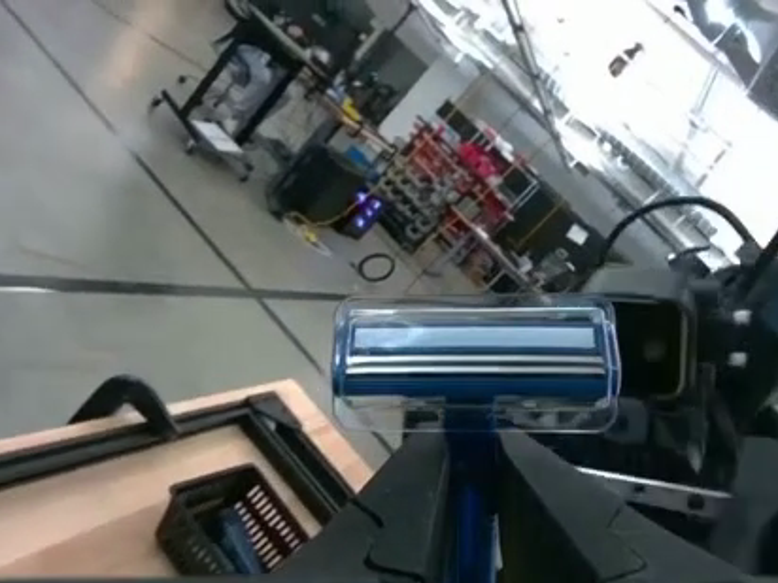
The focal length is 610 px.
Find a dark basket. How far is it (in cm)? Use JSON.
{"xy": [233, 489], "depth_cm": 55.4}
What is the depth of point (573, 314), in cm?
9.7
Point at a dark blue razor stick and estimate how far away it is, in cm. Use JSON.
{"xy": [469, 361], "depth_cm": 9.6}
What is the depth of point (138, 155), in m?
3.309
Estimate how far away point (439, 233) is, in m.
4.833
